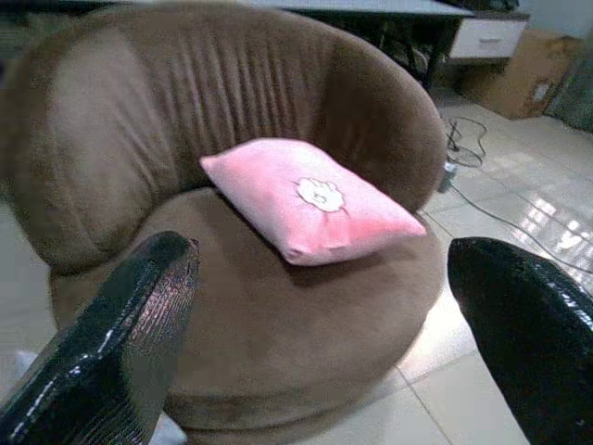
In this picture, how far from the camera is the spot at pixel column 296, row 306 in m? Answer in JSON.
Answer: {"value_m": 0.580}
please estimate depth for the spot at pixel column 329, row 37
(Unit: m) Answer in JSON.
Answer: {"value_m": 0.853}
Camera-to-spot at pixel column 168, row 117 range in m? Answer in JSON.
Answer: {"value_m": 0.740}
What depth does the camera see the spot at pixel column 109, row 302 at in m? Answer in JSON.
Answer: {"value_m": 0.064}
